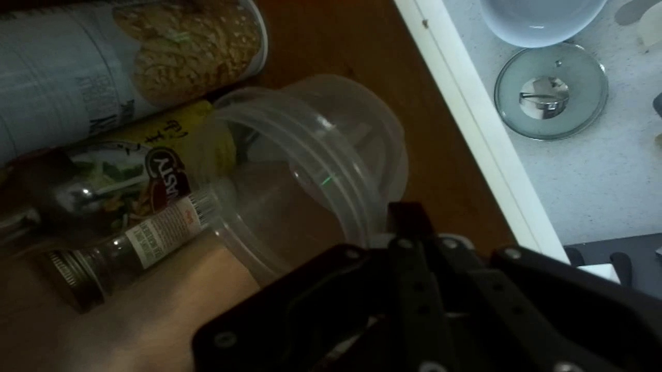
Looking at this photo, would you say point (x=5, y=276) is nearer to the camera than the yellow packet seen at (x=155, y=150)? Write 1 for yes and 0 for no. 0
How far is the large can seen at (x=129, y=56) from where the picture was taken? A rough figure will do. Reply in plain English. It's about 0.17 meters away.
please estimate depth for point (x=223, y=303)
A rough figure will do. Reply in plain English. Its depth is about 0.37 meters.
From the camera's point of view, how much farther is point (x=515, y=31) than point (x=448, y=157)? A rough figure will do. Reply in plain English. Point (x=515, y=31) sits 0.39 meters further back.
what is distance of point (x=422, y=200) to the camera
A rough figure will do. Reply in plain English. 0.22 meters.
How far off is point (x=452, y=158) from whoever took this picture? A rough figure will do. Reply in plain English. Maybe 0.20 meters.
